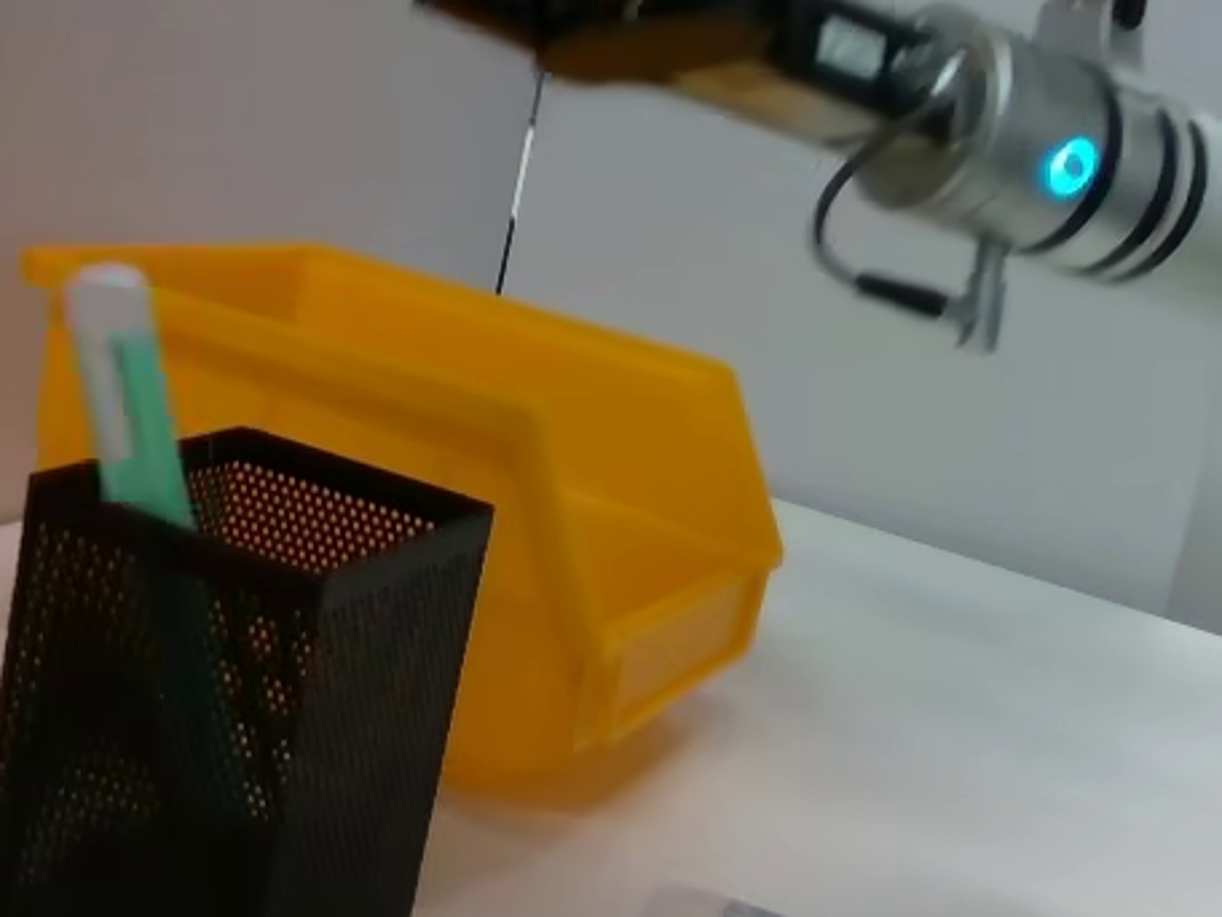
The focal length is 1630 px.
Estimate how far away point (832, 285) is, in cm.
87.1
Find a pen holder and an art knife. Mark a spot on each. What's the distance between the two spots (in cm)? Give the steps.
Pen holder: pixel (207, 717), depth ~ 33.5 cm
Art knife: pixel (121, 390), depth ~ 33.4 cm
Difference in the image plane ~ 6.9 cm
Depth difference = 33.5 - 33.4 = 0.1 cm
Total distance = sqrt(difference in the image plane**2 + depth difference**2) = sqrt(6.9**2 + 0.1**2) = 6.9 cm
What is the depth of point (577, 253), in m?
0.911
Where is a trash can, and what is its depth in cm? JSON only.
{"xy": [529, 494], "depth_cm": 44.7}
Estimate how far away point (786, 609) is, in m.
0.707
